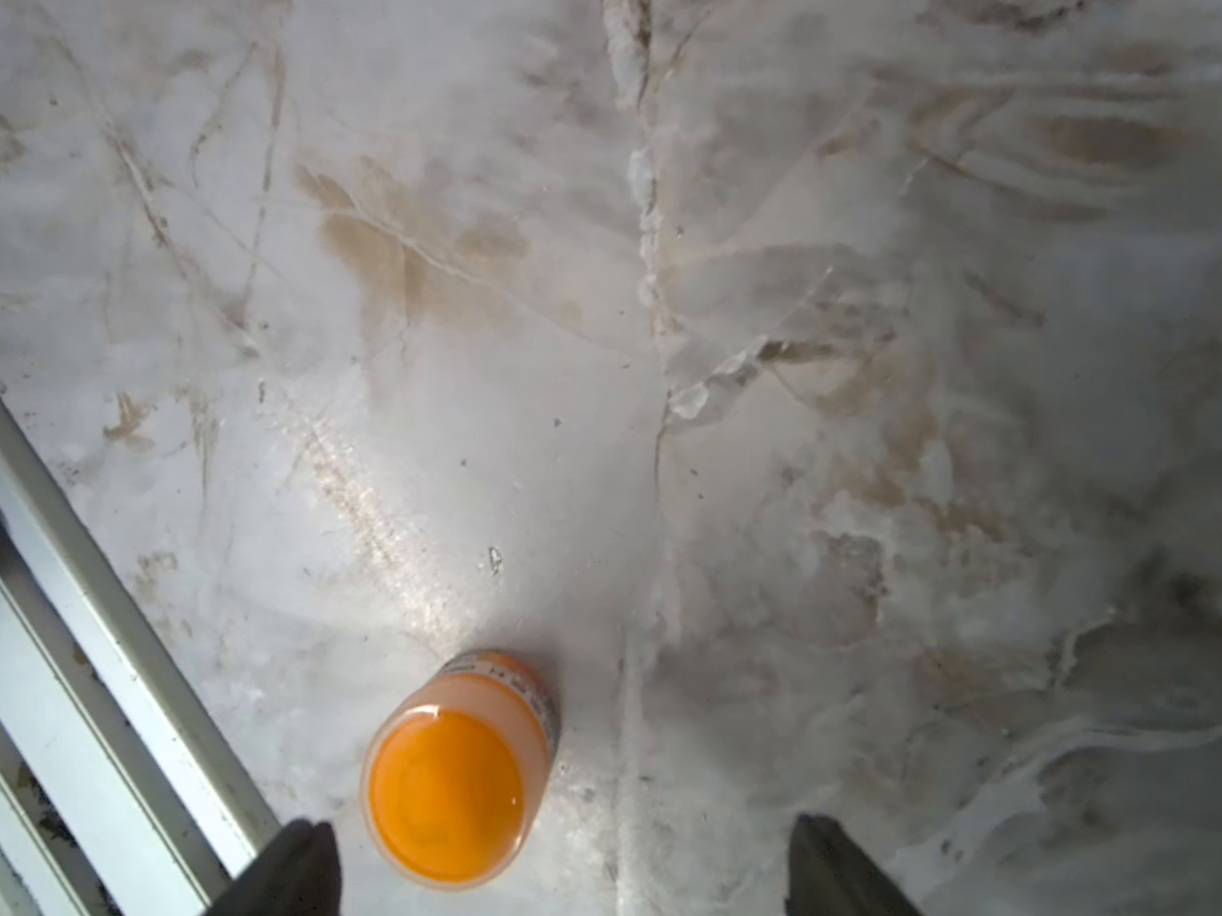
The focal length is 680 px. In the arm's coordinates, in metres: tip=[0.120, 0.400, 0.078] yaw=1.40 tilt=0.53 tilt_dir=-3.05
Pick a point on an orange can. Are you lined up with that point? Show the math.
Orange can: pixel (467, 744)
Going straight down, the gripper lands at: (607, 718)
Offset right in the image ≈ -0.022 m
Offset up in the image ≈ 0.005 m, after correcting for the viewing angle (in raw pixels, the point is below the landing spot)
Image right, in the arm's axes = (cos(yaw), sin(yaw)) = (cos(1.40), sin(1.40)) = (0.170, 0.985)
Image up, in the arm's axes = (-sin(yaw), cos(yaw)) = (-0.985, 0.170)
Move = offset right * image right + offset up * image up = -0.022 * (0.170, 0.985) + 0.005 * (-0.985, 0.170) = (-0.009, -0.021) m
New position = tip + move = (0.120, 0.400) + (-0.009, -0.021) = (0.111, 0.379) m
Length of the move = sqrt((-0.009)^2 + (-0.021)^2) = 0.023 m
Lined up (within 0.02 m)? 0.023 >= 0.02, so no
